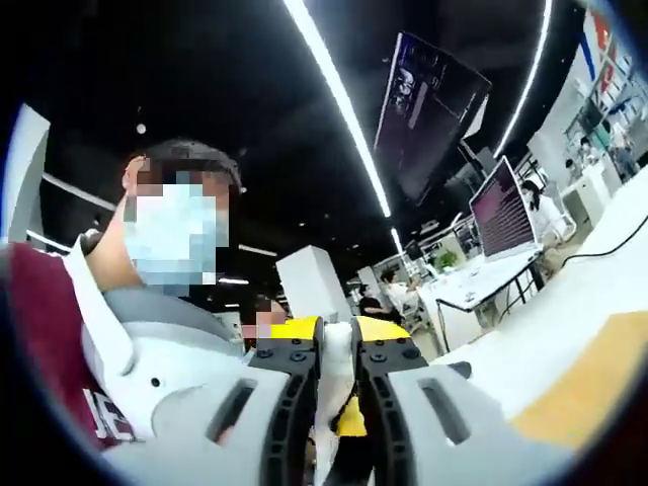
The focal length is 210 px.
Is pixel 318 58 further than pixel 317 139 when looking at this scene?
No

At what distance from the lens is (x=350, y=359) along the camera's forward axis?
0.090 meters

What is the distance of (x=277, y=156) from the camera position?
9.200ft

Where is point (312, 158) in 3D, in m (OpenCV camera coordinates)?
(-0.290, -1.006, 3.009)

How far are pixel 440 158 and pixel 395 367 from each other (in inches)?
28.40

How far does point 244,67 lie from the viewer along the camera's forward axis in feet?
5.320

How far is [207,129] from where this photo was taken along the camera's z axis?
2.079 meters

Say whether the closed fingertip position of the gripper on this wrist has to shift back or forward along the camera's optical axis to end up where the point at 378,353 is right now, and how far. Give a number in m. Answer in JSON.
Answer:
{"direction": "back", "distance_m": 0.059}

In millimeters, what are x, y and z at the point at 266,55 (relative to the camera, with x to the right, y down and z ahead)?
(-668, -1757, 1581)

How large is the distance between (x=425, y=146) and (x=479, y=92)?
308 millimetres

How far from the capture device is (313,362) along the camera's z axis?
0.213ft

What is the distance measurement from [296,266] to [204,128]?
321.9 centimetres

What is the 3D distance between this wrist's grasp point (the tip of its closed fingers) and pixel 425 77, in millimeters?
701

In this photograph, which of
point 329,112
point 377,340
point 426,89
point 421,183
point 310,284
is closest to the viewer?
point 377,340

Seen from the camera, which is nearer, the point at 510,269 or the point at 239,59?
the point at 510,269

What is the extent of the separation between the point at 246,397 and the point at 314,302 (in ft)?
13.830

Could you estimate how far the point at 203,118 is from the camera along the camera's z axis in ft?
6.360

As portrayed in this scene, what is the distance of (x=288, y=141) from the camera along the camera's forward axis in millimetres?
2647

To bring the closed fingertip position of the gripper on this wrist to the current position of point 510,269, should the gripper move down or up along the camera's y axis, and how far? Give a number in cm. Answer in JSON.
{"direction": "down", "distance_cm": 3.4}

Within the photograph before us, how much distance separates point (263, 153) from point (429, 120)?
2530mm

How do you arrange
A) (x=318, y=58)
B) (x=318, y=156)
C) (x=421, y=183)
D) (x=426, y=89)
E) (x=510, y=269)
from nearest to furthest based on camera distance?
(x=510, y=269) < (x=426, y=89) < (x=421, y=183) < (x=318, y=58) < (x=318, y=156)

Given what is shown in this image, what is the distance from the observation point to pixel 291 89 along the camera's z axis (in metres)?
2.033

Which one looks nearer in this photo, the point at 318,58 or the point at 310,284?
the point at 318,58

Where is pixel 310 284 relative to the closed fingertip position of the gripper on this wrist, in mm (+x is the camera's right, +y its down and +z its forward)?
(-449, 1078, 4029)

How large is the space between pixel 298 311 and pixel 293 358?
14.458ft

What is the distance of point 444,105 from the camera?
19.67 inches

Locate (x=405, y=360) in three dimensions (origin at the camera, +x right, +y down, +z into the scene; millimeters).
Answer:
(26, 48, 63)
